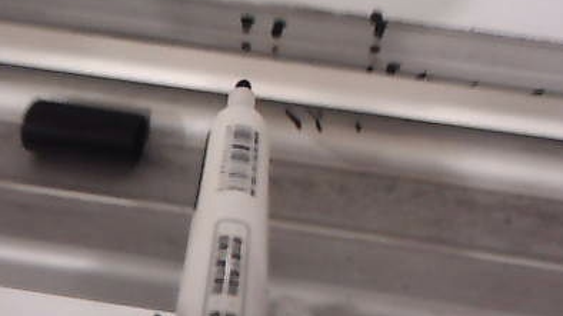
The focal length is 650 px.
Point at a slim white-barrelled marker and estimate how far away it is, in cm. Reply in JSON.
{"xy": [223, 286], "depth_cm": 10.4}
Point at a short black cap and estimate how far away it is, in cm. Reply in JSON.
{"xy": [85, 130], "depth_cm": 18.1}
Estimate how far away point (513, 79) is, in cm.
18.2
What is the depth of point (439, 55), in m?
0.182
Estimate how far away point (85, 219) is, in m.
0.165
